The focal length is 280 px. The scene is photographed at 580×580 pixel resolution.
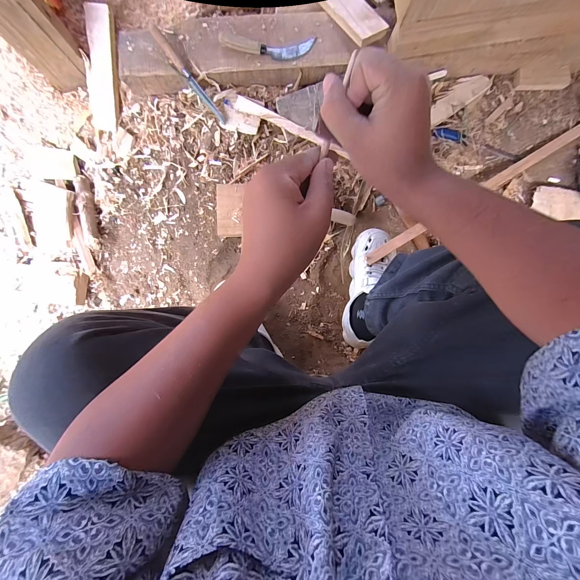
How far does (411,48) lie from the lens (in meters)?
0.602

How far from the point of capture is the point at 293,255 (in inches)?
8.60

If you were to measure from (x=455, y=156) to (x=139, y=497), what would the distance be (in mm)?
836

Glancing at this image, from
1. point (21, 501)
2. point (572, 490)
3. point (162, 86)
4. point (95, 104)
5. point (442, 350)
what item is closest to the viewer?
point (572, 490)

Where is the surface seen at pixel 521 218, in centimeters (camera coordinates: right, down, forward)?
(18.8, -5.8, 22.6)

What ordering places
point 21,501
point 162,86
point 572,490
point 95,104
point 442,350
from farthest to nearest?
point 95,104, point 162,86, point 442,350, point 21,501, point 572,490

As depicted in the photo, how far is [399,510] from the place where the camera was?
0.212m

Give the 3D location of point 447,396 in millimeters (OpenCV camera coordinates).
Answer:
(188, 126, 332)

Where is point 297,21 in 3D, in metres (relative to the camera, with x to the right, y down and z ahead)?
(0.017, -0.614, 0.637)

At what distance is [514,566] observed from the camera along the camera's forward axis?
0.158 meters

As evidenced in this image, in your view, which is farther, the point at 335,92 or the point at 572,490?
the point at 335,92

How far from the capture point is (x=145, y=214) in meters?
0.745

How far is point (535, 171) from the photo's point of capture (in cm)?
70.2

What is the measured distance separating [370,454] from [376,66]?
32.5 centimetres

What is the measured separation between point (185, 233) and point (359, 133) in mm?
599

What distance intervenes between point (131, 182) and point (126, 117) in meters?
0.170

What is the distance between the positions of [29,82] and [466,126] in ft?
3.841

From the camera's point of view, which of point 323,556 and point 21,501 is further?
point 21,501

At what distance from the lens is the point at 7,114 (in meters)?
0.833

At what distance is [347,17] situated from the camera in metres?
0.611

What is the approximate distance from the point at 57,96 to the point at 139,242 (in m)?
0.483

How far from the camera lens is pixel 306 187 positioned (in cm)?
24.3

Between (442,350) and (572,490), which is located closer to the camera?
(572,490)
